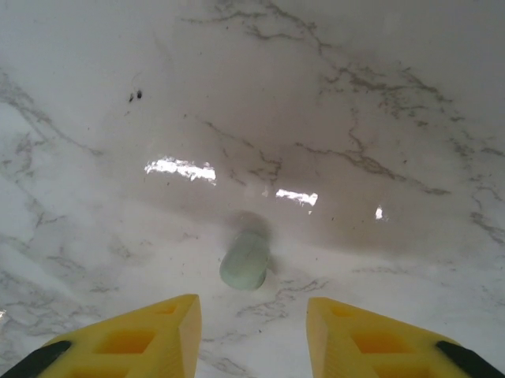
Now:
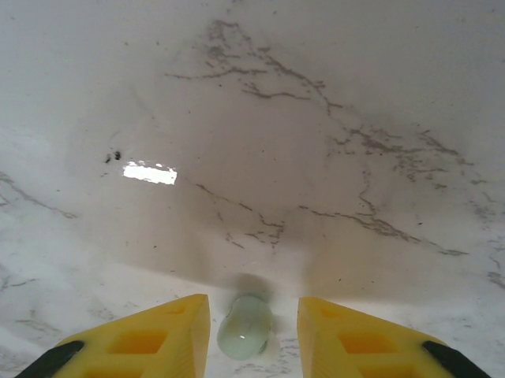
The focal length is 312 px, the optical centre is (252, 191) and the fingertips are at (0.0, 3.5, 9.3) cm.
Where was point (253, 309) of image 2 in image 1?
[252, 243]
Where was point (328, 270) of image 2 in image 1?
[322, 209]
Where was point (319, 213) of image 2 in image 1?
[313, 150]
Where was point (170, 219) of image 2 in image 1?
[182, 156]
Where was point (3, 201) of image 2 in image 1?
[42, 139]
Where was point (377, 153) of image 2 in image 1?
[363, 90]
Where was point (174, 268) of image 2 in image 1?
[185, 204]
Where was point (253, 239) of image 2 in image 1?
[254, 176]
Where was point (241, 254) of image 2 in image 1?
[244, 192]
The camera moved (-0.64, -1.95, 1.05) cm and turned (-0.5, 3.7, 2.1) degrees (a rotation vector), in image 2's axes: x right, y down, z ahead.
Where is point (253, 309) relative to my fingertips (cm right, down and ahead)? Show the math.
Same point in image 1: (252, 243)
Lens distortion: small
Without the rotation = (252, 243) rotated by (0.5, -3.7, -2.1) degrees = (234, 241)
Disparity in y = 241 - 309 = -68 px
Pixels from centre = 241 - 191 = 50 px
Depth = (focal length * move down - pixels from centre * move ahead) / disparity = (312 * (-1.95) - 50 * 1.05) / (-68) = (-608.4 - 52.5) / (-68) = -660.9 / (-68) = 9.7 cm
Right of the camera = (x - centre x) * depth / focal length = (253 - 252) * 9.7 / 312 = 0.0 cm
Down from the camera = (y - centre y) * depth / focal length = (309 - 191) * 9.7 / 312 = 3.7 cm
From the fingertips = (right, down, depth) - fingertips = (0.0, 3.7, 9.7) - (0.0, 3.5, 9.3) = (0.0, 0.2, 0.4) cm
Would the fingertips close on that exact spot? yes
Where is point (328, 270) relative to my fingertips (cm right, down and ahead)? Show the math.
Same point in image 1: (322, 209)
Lens distortion: small
Without the rotation = (322, 209) rotated by (0.5, -3.7, -2.1) degrees = (302, 204)
Disparity in y = 204 - 270 = -66 px
Pixels from centre = 204 - 191 = 13 px
Depth = (focal length * move down - pixels from centre * move ahead) / disparity = (312 * (-1.95) - 13 * 1.05) / (-66) = (-608.4 - 13.65) / (-66) = -622.05 / (-66) = 9.4 cm
Right of the camera = (x - centre x) * depth / focal length = (328 - 252) * 9.4 / 312 = 2.3 cm
Down from the camera = (y - centre y) * depth / focal length = (270 - 191) * 9.4 / 312 = 2.4 cm
From the fingertips = (right, down, depth) - fingertips = (2.3, 2.4, 9.4) - (0.0, 3.5, 9.3) = (2.3, -1.1, 0.1) cm
Would the fingertips close on that exact spot? maybe
